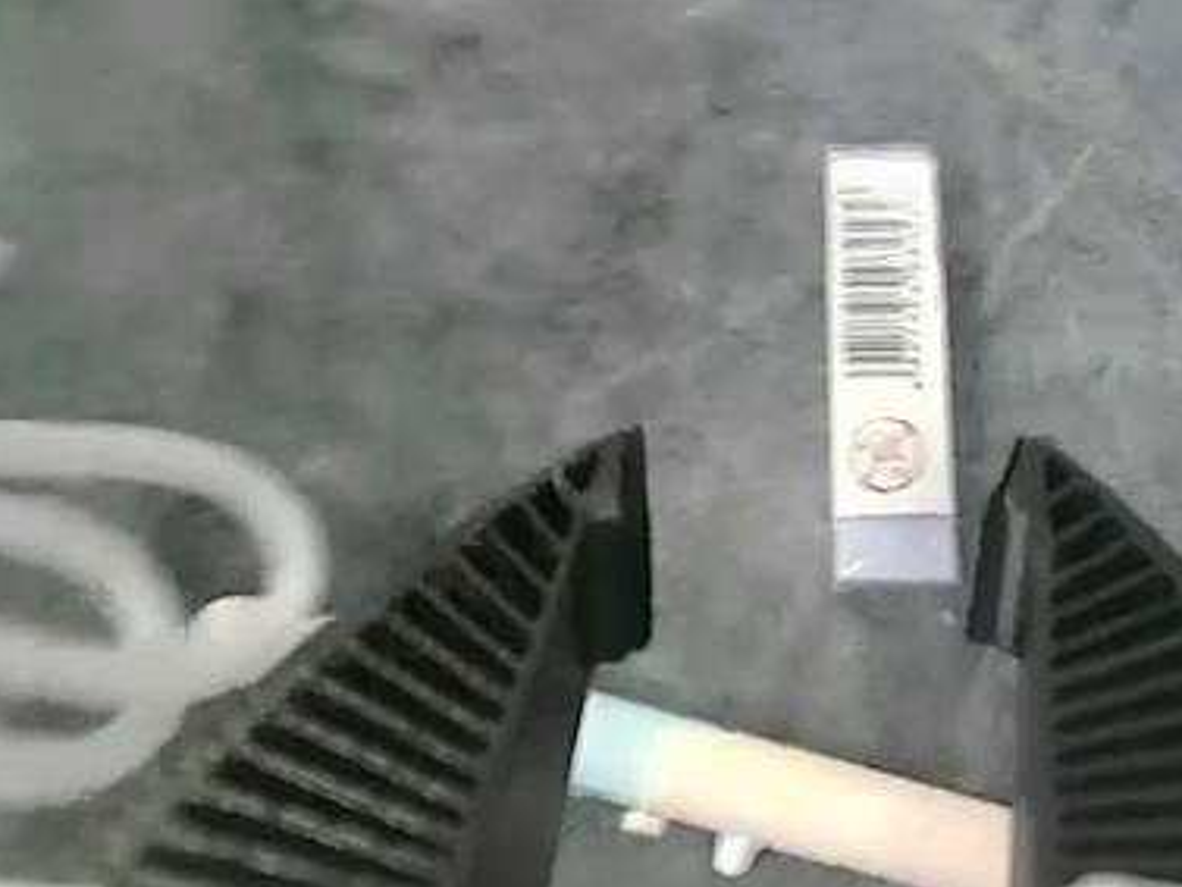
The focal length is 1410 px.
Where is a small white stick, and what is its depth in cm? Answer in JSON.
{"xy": [885, 374], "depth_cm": 20.2}
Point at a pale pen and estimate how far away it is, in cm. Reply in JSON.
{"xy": [801, 803], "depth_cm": 18.2}
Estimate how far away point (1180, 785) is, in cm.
9.0
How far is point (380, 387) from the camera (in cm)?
20.8
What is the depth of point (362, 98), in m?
0.22
